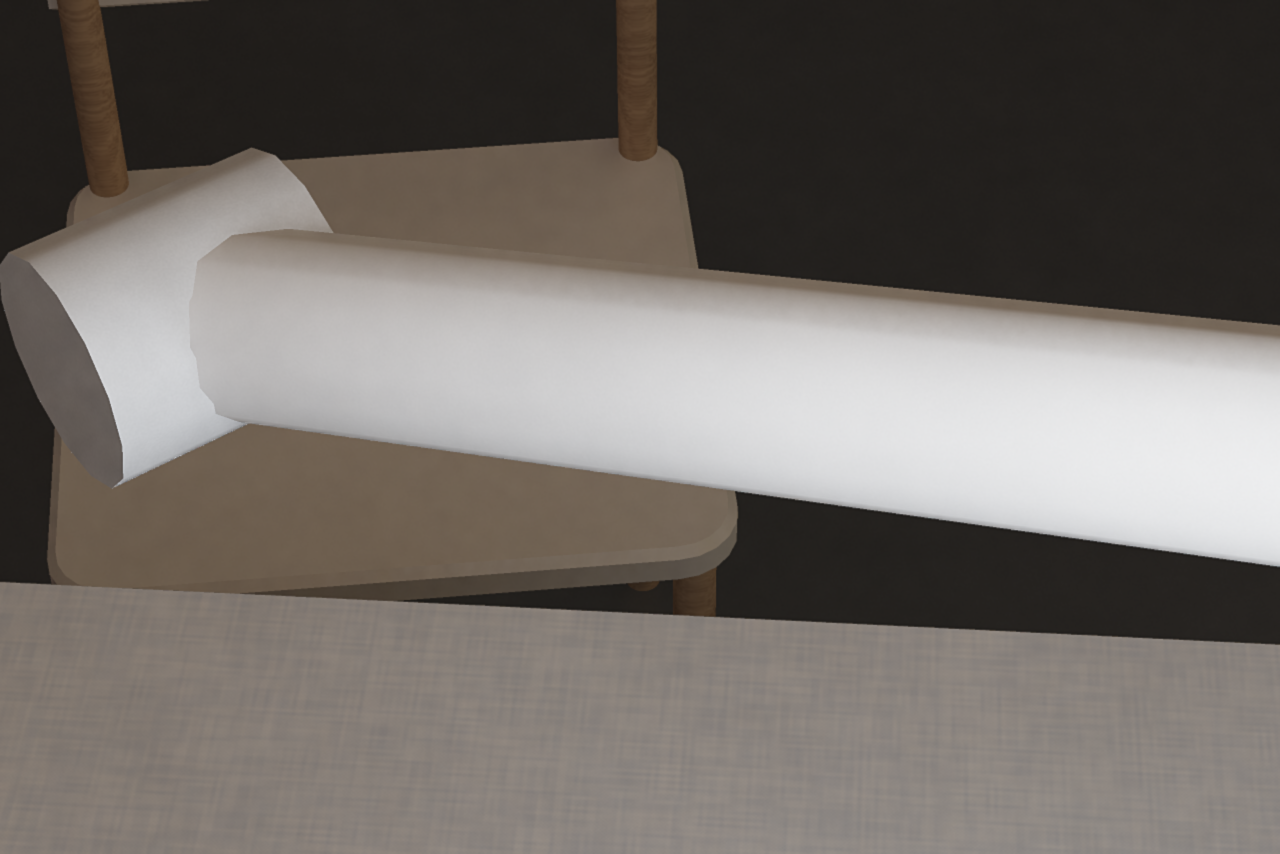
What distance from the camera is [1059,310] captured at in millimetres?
719

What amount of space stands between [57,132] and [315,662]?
162.8cm

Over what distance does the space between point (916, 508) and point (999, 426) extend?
0.123 ft

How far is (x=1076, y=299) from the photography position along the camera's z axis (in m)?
2.77

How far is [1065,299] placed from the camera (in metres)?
2.77

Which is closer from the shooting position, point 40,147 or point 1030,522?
point 1030,522

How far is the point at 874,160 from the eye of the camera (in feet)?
9.55

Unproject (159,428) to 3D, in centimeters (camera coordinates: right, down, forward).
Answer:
(-13.1, 0.0, 83.0)

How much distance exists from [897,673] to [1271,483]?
0.75 meters

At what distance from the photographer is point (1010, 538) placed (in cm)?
255.9

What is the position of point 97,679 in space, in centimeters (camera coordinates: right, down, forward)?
(-25.3, 11.8, 142.1)

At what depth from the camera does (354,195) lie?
2.17 m

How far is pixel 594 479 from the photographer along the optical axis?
1.97 meters

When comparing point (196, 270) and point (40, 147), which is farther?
point (40, 147)

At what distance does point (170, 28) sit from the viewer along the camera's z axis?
306.7 cm

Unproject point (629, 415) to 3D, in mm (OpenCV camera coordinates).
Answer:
(-3, -3, 758)

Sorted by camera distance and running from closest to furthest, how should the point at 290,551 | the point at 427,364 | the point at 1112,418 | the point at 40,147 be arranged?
the point at 1112,418, the point at 427,364, the point at 290,551, the point at 40,147

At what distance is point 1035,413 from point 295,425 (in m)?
0.23

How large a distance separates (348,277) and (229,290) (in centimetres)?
3.7

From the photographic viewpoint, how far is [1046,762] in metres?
1.38

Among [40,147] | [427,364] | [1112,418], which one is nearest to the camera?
[1112,418]

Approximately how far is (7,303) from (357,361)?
12.5 cm
